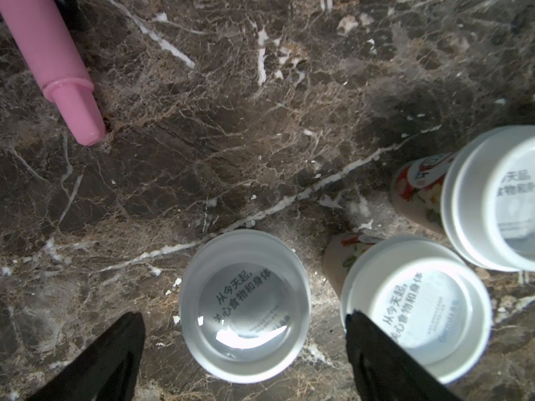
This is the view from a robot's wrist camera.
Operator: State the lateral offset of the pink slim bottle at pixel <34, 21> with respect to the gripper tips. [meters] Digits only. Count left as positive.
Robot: 0.136
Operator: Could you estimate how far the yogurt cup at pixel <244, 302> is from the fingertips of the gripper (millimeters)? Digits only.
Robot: 21
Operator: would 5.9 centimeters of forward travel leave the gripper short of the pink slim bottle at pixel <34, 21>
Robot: Yes
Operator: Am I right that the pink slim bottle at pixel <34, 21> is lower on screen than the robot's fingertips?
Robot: No
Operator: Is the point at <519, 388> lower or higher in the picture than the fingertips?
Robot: Lower
